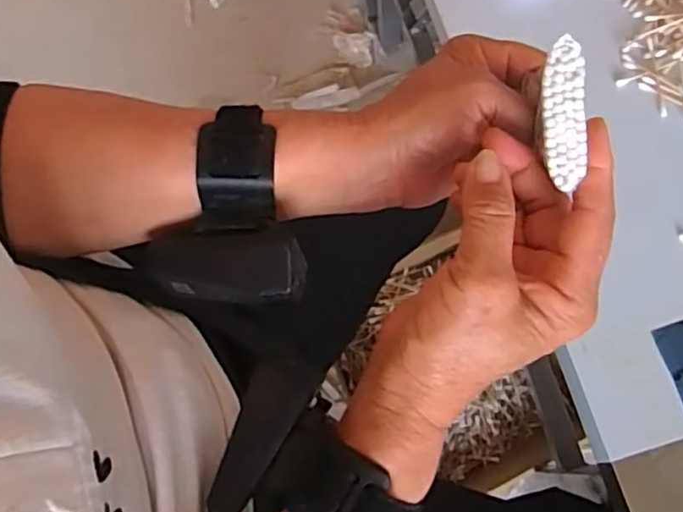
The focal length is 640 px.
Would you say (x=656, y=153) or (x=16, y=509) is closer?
(x=16, y=509)

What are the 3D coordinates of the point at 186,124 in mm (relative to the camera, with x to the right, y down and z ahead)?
(-71, -62, 308)

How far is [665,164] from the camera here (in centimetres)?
49.0

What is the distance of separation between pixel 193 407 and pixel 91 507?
0.099 m

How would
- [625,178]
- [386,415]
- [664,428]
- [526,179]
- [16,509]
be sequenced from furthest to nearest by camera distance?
1. [625,178]
2. [664,428]
3. [526,179]
4. [386,415]
5. [16,509]

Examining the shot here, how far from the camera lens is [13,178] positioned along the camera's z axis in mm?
293

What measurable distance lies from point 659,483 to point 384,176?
0.971ft

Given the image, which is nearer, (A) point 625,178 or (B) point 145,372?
(B) point 145,372

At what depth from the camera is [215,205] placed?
1.038ft

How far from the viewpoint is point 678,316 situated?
45.5 cm

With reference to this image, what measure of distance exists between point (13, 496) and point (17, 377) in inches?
1.32

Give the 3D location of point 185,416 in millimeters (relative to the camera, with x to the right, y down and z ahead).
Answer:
(-68, 71, 304)

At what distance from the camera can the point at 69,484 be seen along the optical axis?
0.206 metres

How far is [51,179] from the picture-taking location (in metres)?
0.296

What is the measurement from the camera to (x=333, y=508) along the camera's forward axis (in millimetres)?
253

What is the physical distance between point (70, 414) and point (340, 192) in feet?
0.509

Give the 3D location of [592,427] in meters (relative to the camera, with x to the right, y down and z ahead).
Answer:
(0.177, 0.120, 0.447)

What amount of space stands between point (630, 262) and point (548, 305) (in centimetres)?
26.0

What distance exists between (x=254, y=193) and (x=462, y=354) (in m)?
0.127

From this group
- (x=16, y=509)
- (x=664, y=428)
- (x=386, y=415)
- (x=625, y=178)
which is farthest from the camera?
(x=625, y=178)

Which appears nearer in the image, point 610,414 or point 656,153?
point 610,414

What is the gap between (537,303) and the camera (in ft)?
0.829

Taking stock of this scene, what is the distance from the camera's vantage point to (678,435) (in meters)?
0.433
